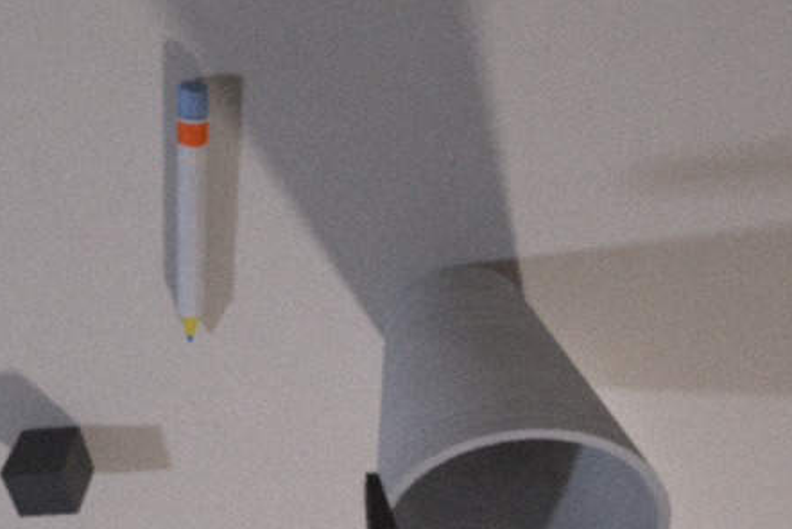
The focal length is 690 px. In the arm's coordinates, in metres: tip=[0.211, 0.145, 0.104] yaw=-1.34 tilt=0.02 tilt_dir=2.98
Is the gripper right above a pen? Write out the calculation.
Pen: at (192, 199)
Going straight down, the gripper lands at: (224, 224)
Error right in the picture ≈ -0.009 m
Error up in the picture ≈ 0.013 m
Picture right, in the arm's axes = (cos(yaw), sin(yaw)) = (cos(-1.34), sin(-1.34)) = (0.229, -0.973)
Picture up, in the arm's axes = (-sin(yaw), cos(yaw)) = (0.973, 0.229)
Move = error right × picture right + error up × picture up = -0.009 × (0.229, -0.973) + 0.013 × (0.973, 0.229) = (0.011, 0.012) m
New position = tip + move = (0.211, 0.145) + (0.011, 0.012) = (0.222, 0.157) m
Length of the move = √(0.011² + 0.012²) = 0.016 m
Lined up (within 0.02 m)? 0.016 < 0.02, so yes
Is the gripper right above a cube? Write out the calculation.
Cube: at (49, 472)
Going straight down, the gripper lands at: (224, 224)
Error right in the picture ≈ -0.071 m
Error up in the picture ≈ -0.098 m
Picture right, in the arm's axes = (cos(yaw), sin(yaw)) = (cos(-1.34), sin(-1.34)) = (0.229, -0.973)
Picture up, in the arm's axes = (-sin(yaw), cos(yaw)) = (0.973, 0.229)
Move = error right × picture right + error up × picture up = -0.071 × (0.229, -0.973) + (-0.098) × (0.973, 0.229) = (-0.112, 0.047) m
New position = tip + move = (0.211, 0.145) + (-0.112, 0.047) = (0.099, 0.192) m
Length of the move = √((-0.112)² + 0.047²) = 0.121 m
Lined up (within 0.02 m)? 0.121 ≥ 0.02, so no
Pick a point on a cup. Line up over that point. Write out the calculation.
Cup: at (506, 497)
Going straight down, the gripper lands at: (224, 224)
Error right in the picture ≈ 0.096 m
Error up in the picture ≈ -0.071 m
Picture right, in the arm's axes = (cos(yaw), sin(yaw)) = (cos(-1.34), sin(-1.34)) = (0.229, -0.973)
Picture up, in the arm's axes = (-sin(yaw), cos(yaw)) = (0.973, 0.229)
Move = error right × picture right + error up × picture up = 0.096 × (0.229, -0.973) + (-0.071) × (0.973, 0.229) = (-0.047, -0.110) m
New position = tip + move = (0.211, 0.145) + (-0.047, -0.110) = (0.164, 0.035) m
Length of the move = √((-0.047)² + (-0.110)²) = 0.120 m
Lined up before moving (within 0.02 m)? 0.120 ≥ 0.02, so no
